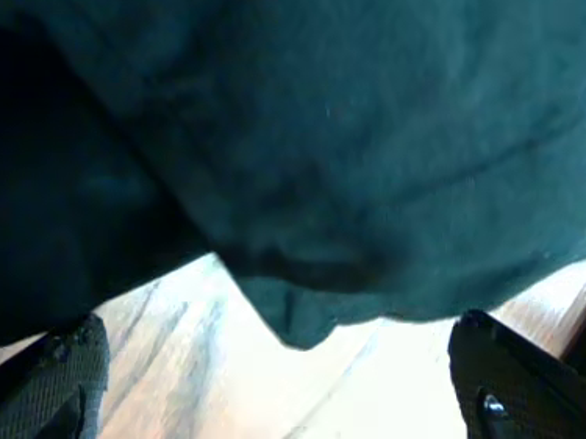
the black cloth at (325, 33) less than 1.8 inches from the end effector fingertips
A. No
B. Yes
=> A.
